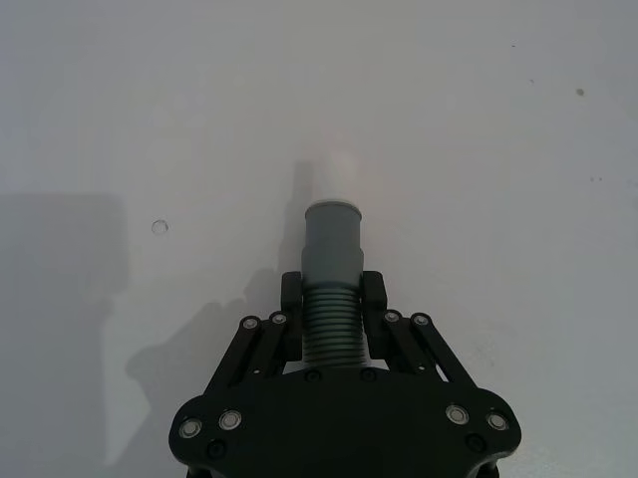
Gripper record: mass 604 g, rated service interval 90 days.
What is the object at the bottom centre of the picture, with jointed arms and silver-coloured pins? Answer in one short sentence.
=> It is my own gripper.
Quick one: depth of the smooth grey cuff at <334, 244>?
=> 165 millimetres
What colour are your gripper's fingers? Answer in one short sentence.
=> My gripper's fingers are black.
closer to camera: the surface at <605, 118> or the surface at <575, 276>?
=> the surface at <575, 276>
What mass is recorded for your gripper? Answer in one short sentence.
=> The recorded mass of my gripper is 604 g.
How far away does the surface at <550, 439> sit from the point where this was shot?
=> 152 millimetres
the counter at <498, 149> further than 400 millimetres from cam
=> no
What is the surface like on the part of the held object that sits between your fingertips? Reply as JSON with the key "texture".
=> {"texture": "ridged"}
